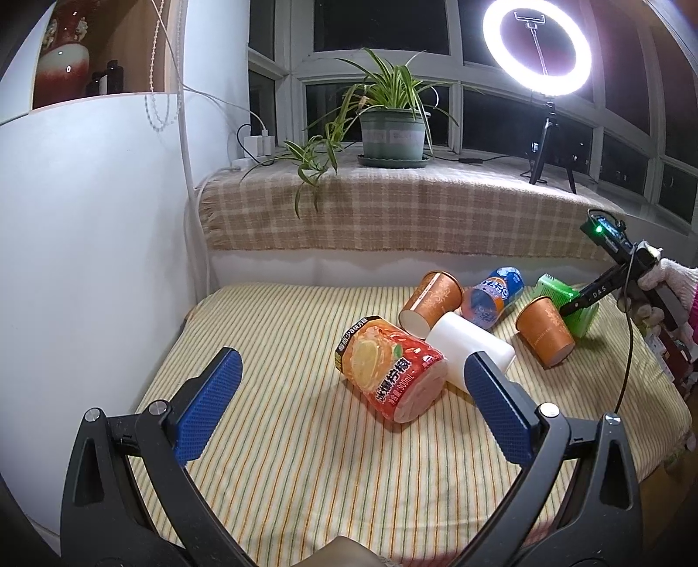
### Which one is closer up, the red-orange lemon cup at (392, 370) or the potted plant at (392, 131)?
The red-orange lemon cup.

### Which one is closer up, pixel (335, 343) or the striped cloth at (305, 436)?
The striped cloth at (305, 436).

### Which one is closer up, pixel (127, 228) or pixel (206, 221)?
Pixel (127, 228).

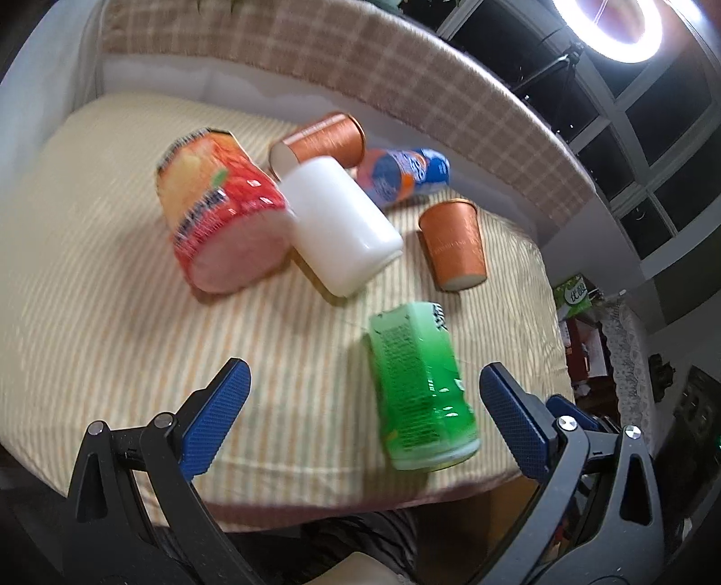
### Which one is closer up, the white cup at (340, 224) or the red-orange cup at (221, 211)?
The red-orange cup.

### Which one is closer up, the blue-orange cup at (403, 173) or the green cup at (421, 386)?
The green cup.

### Which one is closer up, pixel (185, 293) or pixel (229, 247)?
Pixel (229, 247).

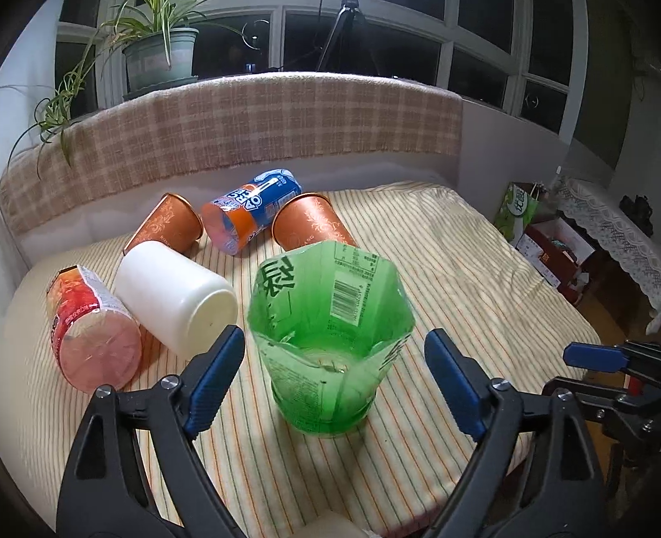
### Which one is closer up, the striped bedspread at (456, 290) or pixel (360, 129)?
The striped bedspread at (456, 290).

### Which one is closer up, the plaid backrest at (247, 126) or pixel (454, 318)?
Pixel (454, 318).

### Which one is closer up, pixel (369, 264) or pixel (387, 71)?
Pixel (369, 264).

